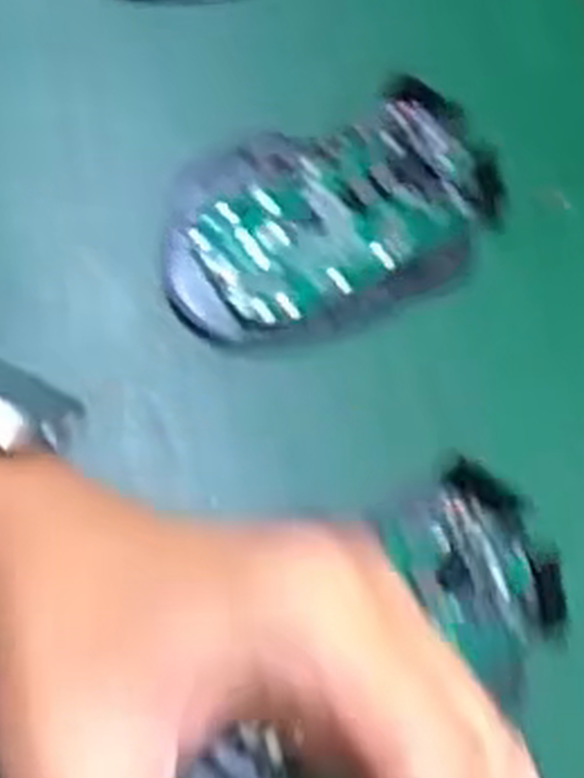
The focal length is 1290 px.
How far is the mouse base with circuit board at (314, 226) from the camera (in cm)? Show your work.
Opposite edges: (165, 292), (491, 152)
True size ≈ 11.7 cm
Apparent size = sqrt((491 - 165)^2 + (292 - 152)^2) = 355 px
Depth = focal length * true size / apparent size = 1290 * 11.7 / 355 = 42.5 cm
